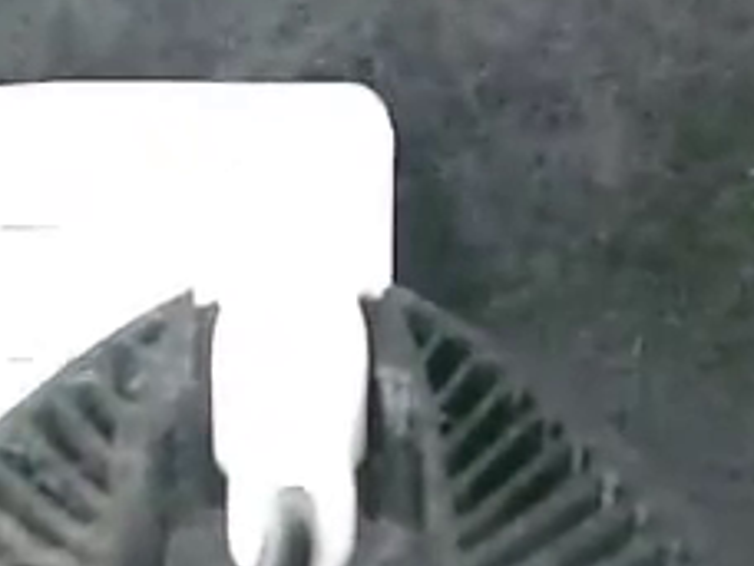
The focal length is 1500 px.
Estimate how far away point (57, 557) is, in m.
0.09
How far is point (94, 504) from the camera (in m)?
0.10
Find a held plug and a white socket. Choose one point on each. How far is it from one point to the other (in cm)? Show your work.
Held plug: pixel (286, 435), depth ≈ 11.5 cm
White socket: pixel (97, 243), depth ≈ 13.2 cm
Offset in the image plane ≈ 2.2 cm
Depth offset = 13.2 - 11.5 = 1.7 cm
Distance = sqrt(offset in the image plane^2 + depth offset^2) = sqrt(2.2^2 + 1.7^2) = 2.8 cm
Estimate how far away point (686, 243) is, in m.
0.14
